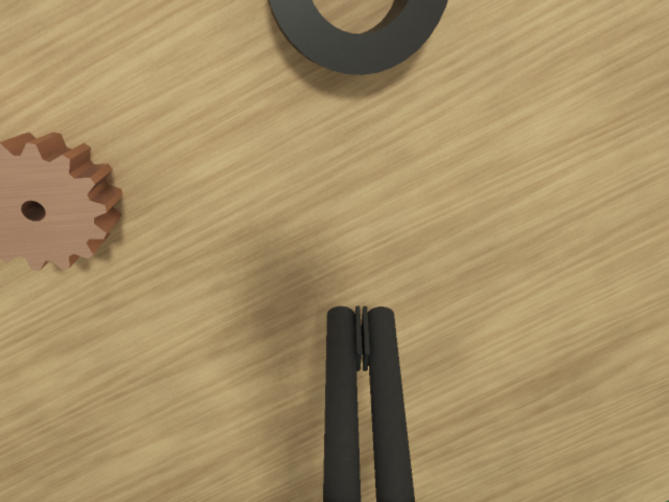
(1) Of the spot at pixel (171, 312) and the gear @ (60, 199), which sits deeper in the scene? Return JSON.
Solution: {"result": "spot at pixel (171, 312)"}
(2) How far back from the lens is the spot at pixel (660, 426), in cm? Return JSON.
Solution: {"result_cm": 26.3}
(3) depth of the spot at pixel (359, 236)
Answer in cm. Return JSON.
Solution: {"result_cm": 18.0}
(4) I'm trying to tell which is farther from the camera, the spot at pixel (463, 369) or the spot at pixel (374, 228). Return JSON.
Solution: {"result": "spot at pixel (463, 369)"}
